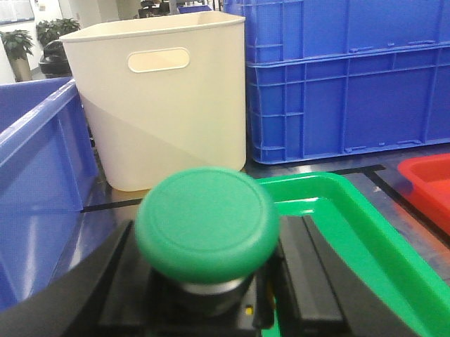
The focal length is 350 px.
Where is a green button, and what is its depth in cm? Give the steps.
Position in the image: (208, 222)
Endpoints: (136, 225), (278, 225)
Size in pixels = 278 - 136 = 142 px
Real size ≈ 3.5 cm
Depth = focal length * real size / size in pixels = 350 * 3.5 / 142 = 8.6 cm
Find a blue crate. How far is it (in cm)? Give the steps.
Position in the image: (335, 107)
Endpoints: (346, 56), (355, 153)
Size in pixels = sqrt((355 - 346)^2 + (153 - 56)^2) = 97 px
Real size ≈ 15.8 cm
Depth = focal length * real size / size in pixels = 350 * 15.8 / 97 = 57.0 cm
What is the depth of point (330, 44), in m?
0.49
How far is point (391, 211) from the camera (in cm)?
42.8
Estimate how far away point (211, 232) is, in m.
0.08
